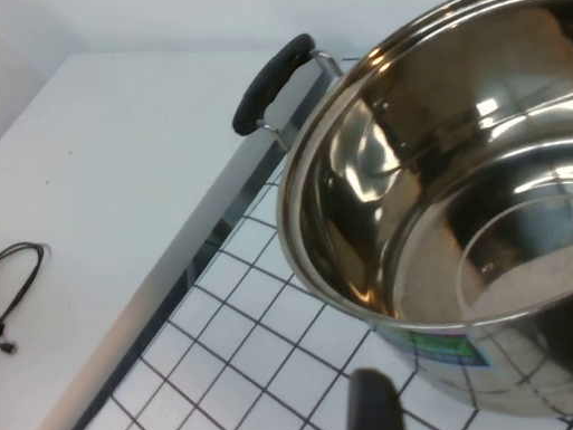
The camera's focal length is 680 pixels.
Operator: How far from the camera would you say point x=512, y=424 is? No need to be exact.
Robot: Around 382 mm.
Operator: Of point x=245, y=345 and point x=69, y=37, which one is farther from the camera?
Robot: Point x=69, y=37.
Operator: Quick one: depth of point x=137, y=194? No need to be exact.
Robot: Around 784 mm.
Operator: Tell me whether point x=215, y=374 is closer to the camera than point x=451, y=68. Yes or no?
Robot: No.
